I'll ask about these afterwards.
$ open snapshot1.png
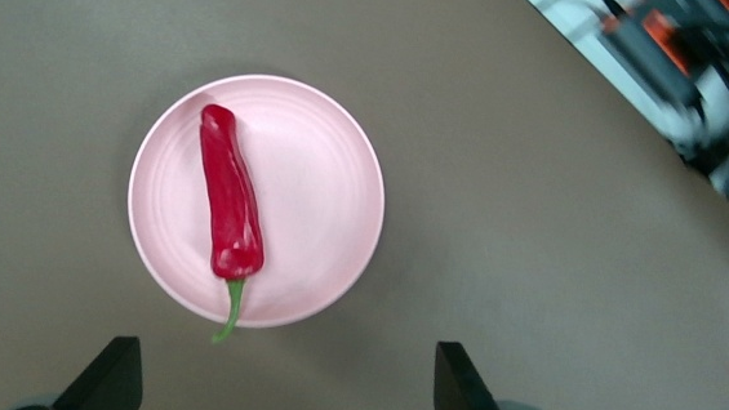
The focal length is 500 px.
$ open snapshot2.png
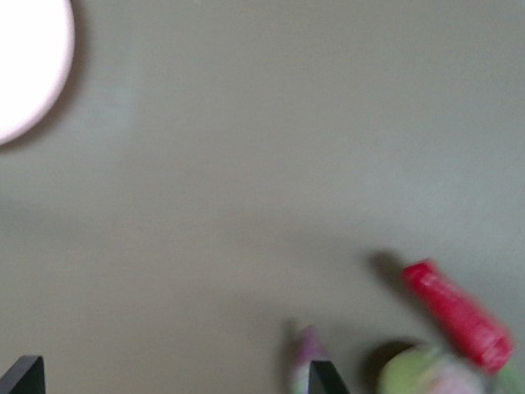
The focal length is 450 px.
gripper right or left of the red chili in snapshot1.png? right
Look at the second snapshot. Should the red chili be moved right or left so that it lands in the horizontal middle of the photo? left
